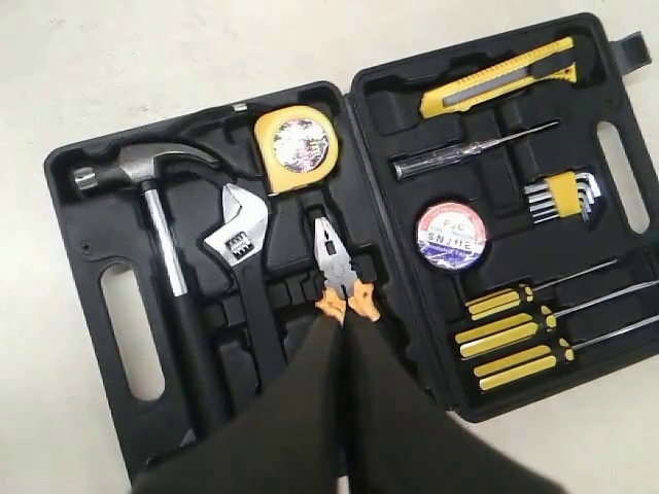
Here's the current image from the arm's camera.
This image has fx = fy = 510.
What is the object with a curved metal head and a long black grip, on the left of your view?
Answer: It is a claw hammer.
What is the true 3D distance from pixel (379, 324) to pixel (578, 459)? A rough figure will do.
Answer: approximately 194 millimeters
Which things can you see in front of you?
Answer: Hammer, wrench, pliers, tape measure, utility knife, screwdrivers, hex keys, tape roll, black case
How far apart are pixel (605, 22) and the small tape roll at (451, 235) in real space, point to point? A rough figure will do.
Answer: approximately 248 millimeters
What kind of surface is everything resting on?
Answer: A plain, pale surface
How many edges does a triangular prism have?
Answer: Nine
